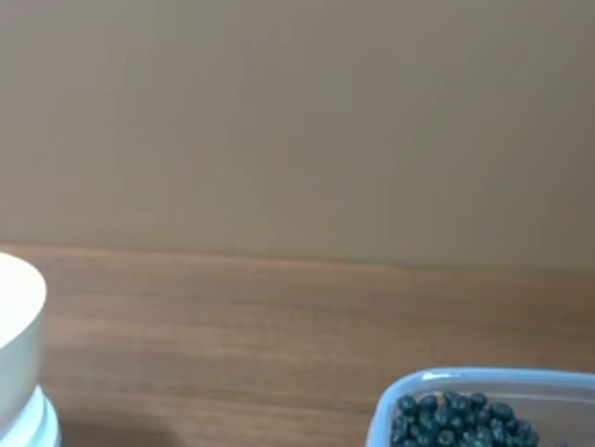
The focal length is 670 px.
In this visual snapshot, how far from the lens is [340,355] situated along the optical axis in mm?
481

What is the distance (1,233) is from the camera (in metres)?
0.69

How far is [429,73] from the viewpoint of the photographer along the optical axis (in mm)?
564

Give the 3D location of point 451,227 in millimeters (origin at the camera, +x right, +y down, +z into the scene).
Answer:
(143, 4, 609)

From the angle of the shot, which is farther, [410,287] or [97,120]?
[97,120]

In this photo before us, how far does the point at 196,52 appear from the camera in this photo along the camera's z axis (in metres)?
0.59

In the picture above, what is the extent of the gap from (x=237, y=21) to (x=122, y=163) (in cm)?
17.1

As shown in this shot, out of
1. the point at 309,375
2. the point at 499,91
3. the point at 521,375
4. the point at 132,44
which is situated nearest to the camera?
the point at 521,375

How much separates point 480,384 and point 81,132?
1.494ft

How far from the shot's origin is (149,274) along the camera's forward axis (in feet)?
2.00

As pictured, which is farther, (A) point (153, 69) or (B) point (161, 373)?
(A) point (153, 69)

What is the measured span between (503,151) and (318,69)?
0.572 feet

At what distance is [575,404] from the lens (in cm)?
31.7

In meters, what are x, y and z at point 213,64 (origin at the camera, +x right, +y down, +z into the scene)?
(-0.071, -0.135, 0.593)

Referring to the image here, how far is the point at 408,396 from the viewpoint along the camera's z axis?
12.13 inches

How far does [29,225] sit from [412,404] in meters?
0.50

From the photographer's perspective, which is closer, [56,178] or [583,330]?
[583,330]

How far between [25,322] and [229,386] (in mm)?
163

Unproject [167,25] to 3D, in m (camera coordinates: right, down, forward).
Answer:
(-0.108, -0.165, 0.588)

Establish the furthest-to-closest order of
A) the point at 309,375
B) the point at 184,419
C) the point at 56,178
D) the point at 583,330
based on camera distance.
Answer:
the point at 56,178 > the point at 583,330 > the point at 309,375 > the point at 184,419

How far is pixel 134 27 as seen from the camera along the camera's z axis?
0.59 meters

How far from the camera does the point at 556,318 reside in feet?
1.72

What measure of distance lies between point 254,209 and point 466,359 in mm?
255
